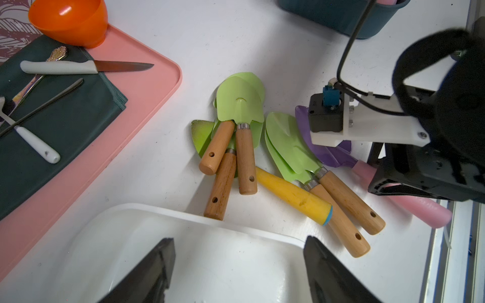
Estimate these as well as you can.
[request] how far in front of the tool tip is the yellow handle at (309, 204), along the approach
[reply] roughly 81 mm
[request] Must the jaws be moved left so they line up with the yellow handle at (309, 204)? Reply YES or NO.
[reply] NO
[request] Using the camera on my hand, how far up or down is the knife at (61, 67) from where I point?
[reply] 72 mm up
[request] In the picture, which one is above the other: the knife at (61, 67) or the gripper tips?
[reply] the knife at (61, 67)
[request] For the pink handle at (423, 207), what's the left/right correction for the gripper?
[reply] 203 mm to the right
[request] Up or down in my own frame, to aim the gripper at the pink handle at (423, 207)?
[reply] down
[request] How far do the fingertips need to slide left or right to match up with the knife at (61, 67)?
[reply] 296 mm to the left
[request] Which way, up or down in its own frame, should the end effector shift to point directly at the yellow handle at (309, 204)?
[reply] down
